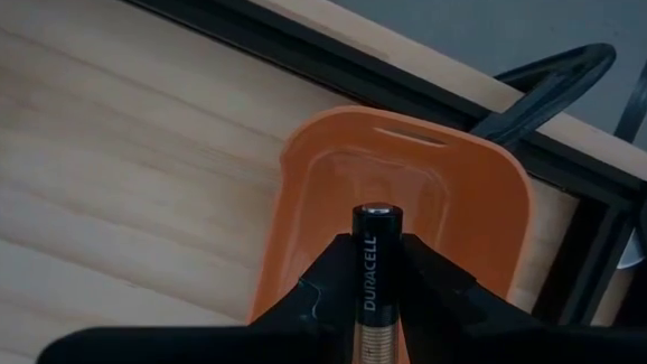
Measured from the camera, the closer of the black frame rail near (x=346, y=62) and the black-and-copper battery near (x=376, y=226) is the black-and-copper battery.
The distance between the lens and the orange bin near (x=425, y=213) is 19.6 cm.
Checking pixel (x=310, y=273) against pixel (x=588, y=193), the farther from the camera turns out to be pixel (x=588, y=193).
